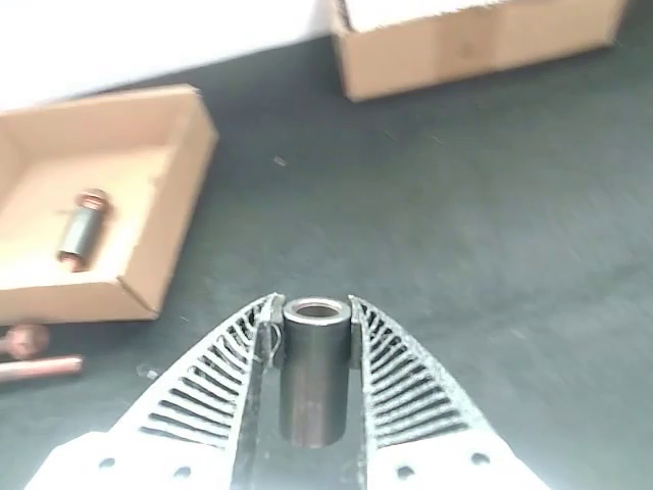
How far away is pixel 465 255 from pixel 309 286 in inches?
3.24

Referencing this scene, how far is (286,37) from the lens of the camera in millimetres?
411

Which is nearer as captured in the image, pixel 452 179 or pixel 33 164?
pixel 452 179

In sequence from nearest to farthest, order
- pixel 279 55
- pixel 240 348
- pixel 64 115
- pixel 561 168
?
pixel 240 348 < pixel 561 168 < pixel 64 115 < pixel 279 55

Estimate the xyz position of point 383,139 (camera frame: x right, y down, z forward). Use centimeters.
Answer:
(4.0, -6.5, 30.6)

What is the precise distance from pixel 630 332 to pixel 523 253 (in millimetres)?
55

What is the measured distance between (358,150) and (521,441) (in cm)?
19.3

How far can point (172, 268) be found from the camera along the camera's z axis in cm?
28.1

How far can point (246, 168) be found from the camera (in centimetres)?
32.2

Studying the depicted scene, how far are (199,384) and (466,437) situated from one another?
52mm

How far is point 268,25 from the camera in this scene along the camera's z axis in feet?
1.312

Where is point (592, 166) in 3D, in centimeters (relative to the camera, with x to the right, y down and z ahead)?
(14.4, -3.8, 24.9)

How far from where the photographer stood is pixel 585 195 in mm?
239

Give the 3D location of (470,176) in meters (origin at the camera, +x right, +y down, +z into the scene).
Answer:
(0.085, -0.036, 0.268)

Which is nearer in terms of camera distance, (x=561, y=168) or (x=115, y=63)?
(x=561, y=168)

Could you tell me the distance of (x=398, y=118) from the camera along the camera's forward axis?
0.315 m

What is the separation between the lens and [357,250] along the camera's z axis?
0.255 metres

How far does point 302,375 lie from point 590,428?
4.99 inches

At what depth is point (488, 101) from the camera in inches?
11.95

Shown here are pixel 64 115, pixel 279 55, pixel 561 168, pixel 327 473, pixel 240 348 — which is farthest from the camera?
pixel 279 55

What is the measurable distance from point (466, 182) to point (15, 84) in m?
0.393

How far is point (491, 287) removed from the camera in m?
0.221

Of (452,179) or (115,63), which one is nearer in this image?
(452,179)
